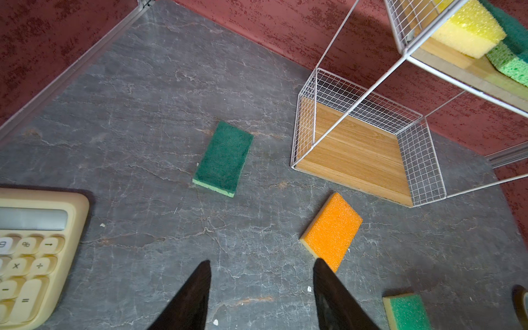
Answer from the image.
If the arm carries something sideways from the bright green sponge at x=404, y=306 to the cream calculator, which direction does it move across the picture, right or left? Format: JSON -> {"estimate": "left"}
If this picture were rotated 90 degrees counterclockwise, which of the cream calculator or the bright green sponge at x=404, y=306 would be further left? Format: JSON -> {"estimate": "the cream calculator"}
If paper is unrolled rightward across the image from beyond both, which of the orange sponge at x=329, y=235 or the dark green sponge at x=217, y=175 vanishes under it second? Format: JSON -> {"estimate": "the orange sponge"}
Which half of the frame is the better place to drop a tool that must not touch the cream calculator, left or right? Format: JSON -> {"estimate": "right"}
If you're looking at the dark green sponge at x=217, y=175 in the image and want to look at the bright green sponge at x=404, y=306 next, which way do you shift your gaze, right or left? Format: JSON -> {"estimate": "right"}
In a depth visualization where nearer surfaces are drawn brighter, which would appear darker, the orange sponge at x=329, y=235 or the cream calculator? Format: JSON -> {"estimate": "the orange sponge"}
